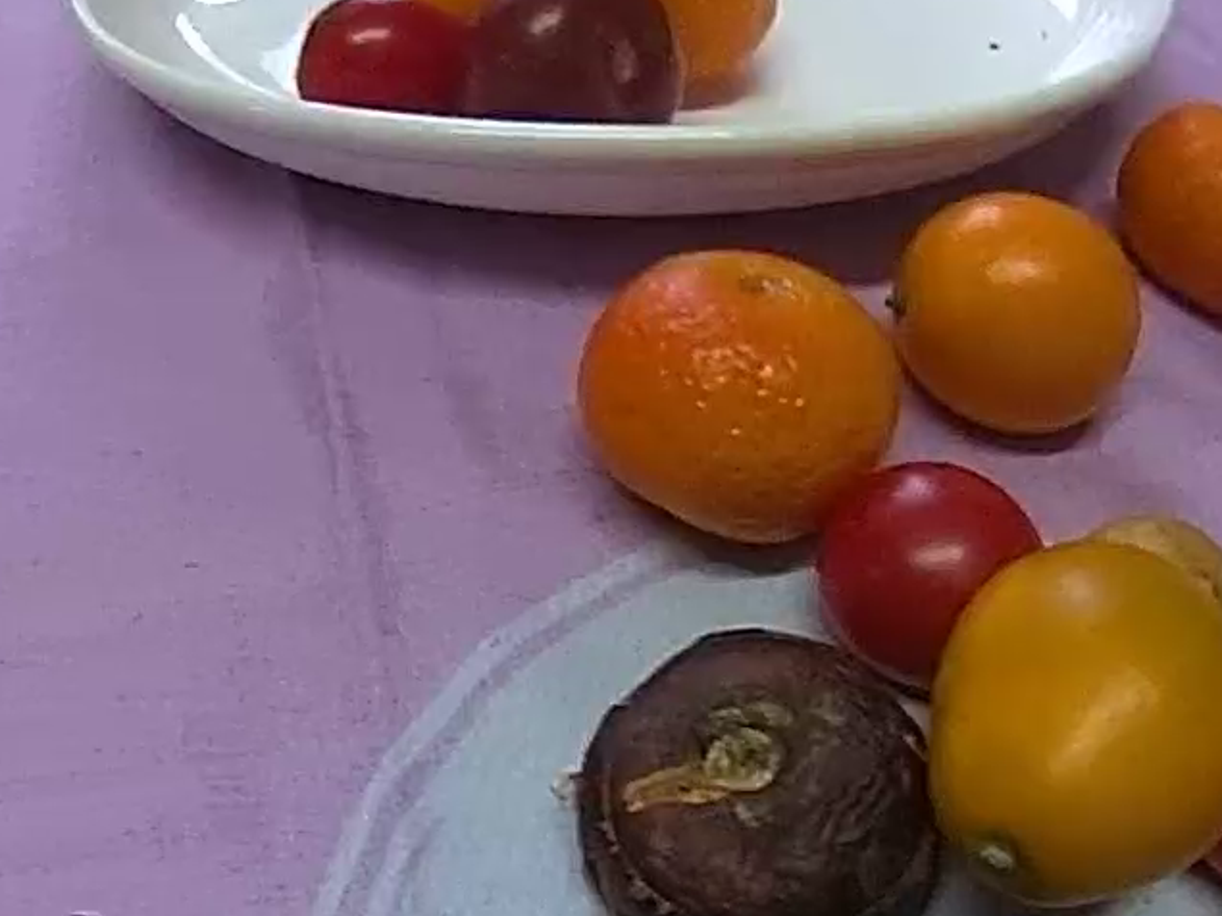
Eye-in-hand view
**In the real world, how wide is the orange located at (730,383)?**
41 mm

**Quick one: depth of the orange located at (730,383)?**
144 mm

